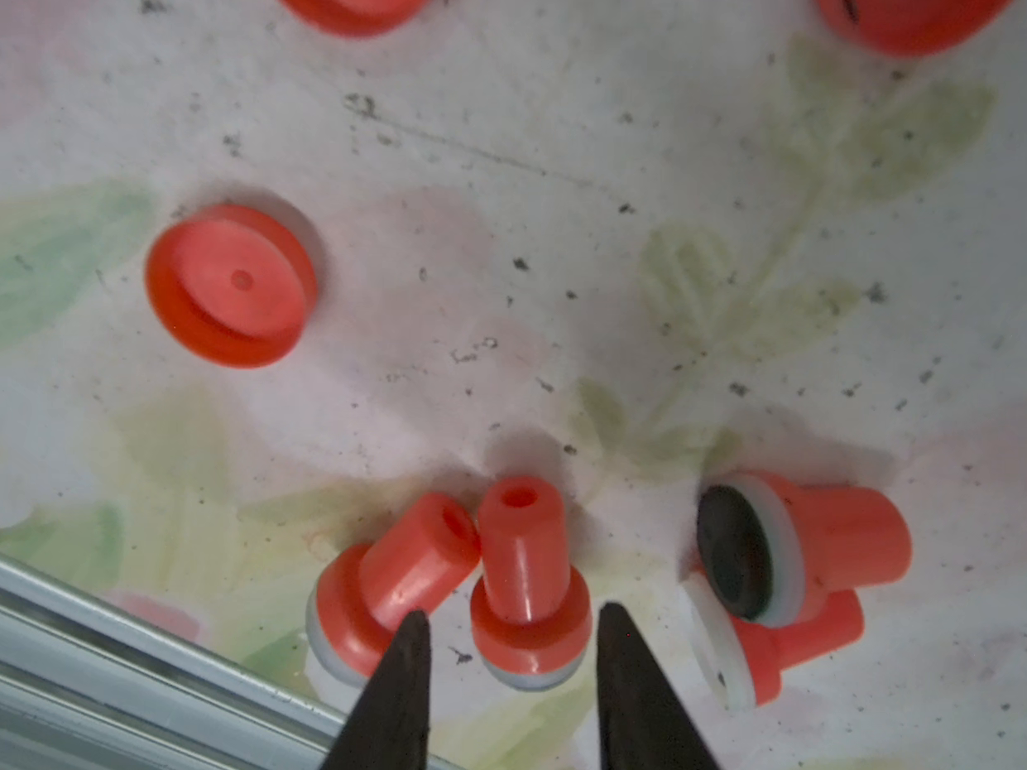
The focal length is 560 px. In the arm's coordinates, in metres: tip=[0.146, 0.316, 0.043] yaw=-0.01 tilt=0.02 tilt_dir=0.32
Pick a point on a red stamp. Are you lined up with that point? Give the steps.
Red stamp: pixel (523, 577)
Spot straight below the gripper: (509, 569)
Offset right in the picture ≈ 0.002 m
Offset up in the picture ≈ -0.002 m
Picture right, in the arm's axes = (cos(yaw), sin(yaw)) = (cos(-0.01), sin(-0.01)) = (1.000, -0.010)
Picture up, in the arm's axes = (-sin(yaw), cos(yaw)) = (0.010, 1.000)
Move = offset right × picture right + offset up × picture up = 0.002 × (1.000, -0.010) + (-0.002) × (0.010, 1.000) = (0.002, -0.002) m
New position = tip + move = (0.146, 0.316) + (0.002, -0.002) = (0.148, 0.314) m
Distance to move = √(0.002² + (-0.002)²) = 0.003 m
Lined up (within 0.02 m)? 0.003 < 0.02, so yes
